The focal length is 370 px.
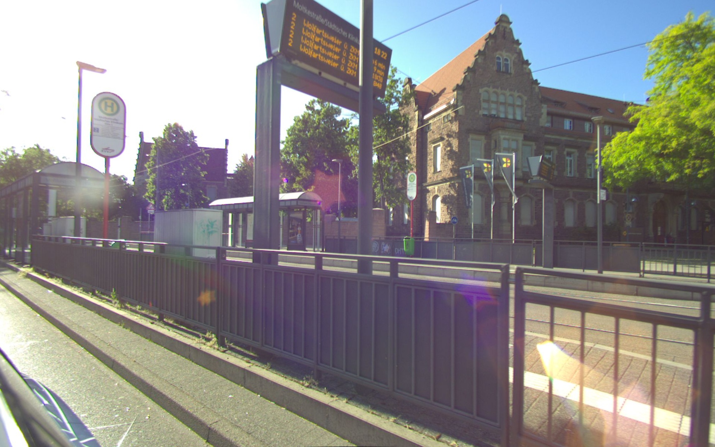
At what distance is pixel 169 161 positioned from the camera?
48.8 m

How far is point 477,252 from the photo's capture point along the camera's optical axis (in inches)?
540

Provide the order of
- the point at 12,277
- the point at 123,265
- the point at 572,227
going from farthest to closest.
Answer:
the point at 572,227
the point at 12,277
the point at 123,265

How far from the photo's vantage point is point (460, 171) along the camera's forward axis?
3201cm

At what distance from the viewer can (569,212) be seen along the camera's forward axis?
37.1 meters

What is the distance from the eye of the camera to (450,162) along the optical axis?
1299 inches

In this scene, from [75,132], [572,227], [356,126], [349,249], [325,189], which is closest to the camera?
[356,126]

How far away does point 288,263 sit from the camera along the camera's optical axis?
17064 millimetres

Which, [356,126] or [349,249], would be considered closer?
[356,126]

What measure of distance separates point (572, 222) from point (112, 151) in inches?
1589

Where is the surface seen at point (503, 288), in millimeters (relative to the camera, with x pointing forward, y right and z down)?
(9845, 4018, 1715)

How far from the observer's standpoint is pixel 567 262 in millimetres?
11825

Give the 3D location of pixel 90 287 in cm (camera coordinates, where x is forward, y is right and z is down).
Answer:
(649, -457, 111)

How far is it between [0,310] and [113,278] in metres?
2.99

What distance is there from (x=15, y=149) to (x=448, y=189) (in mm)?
58883

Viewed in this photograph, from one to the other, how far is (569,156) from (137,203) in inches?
2407

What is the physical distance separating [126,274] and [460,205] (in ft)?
96.5

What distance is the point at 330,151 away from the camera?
54601 millimetres

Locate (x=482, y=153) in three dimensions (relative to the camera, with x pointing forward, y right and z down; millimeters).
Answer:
(32865, 11574, -5926)

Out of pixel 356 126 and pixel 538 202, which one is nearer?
pixel 356 126

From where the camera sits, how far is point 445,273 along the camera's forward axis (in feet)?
39.4

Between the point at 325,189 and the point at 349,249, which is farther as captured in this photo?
the point at 325,189

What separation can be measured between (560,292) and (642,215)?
39768 millimetres
